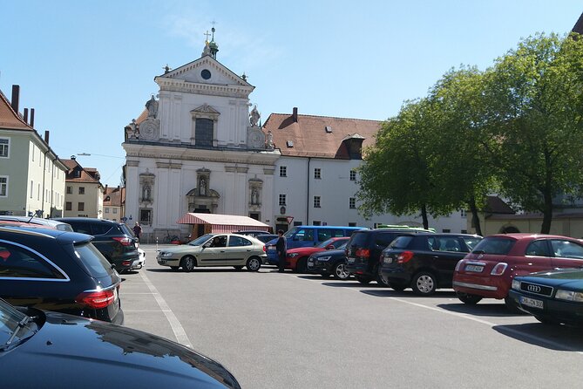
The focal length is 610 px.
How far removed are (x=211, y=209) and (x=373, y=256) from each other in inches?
1896

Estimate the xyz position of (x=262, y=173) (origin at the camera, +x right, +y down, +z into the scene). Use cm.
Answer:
(-320, -238, 6744)

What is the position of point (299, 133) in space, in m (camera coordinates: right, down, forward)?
(0.94, -7.26, 72.62)

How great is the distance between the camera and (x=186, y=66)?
212 feet

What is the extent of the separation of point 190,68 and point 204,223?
22.5 metres

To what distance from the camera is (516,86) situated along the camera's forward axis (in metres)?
38.5

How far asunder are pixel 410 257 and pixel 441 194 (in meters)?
27.3

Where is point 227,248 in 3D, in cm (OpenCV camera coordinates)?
(-265, 220, 2489)

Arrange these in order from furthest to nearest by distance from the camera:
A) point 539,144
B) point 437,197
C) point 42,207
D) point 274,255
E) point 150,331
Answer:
point 42,207 → point 437,197 → point 539,144 → point 274,255 → point 150,331

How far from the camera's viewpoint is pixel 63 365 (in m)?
3.17

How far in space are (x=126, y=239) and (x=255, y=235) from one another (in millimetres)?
15829

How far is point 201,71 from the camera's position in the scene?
215ft

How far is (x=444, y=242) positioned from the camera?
16406mm

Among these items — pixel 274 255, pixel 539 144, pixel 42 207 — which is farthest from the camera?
pixel 42 207

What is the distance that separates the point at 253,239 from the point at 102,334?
70.9 ft

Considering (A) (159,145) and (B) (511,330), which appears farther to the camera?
(A) (159,145)

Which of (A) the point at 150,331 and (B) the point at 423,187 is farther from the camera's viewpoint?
(B) the point at 423,187

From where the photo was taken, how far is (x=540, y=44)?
39688 mm

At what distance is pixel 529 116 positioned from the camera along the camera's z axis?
119 feet

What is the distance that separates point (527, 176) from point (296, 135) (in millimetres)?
37611

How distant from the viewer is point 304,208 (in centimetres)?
6919

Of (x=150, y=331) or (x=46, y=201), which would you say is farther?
(x=46, y=201)

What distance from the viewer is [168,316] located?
1134 cm
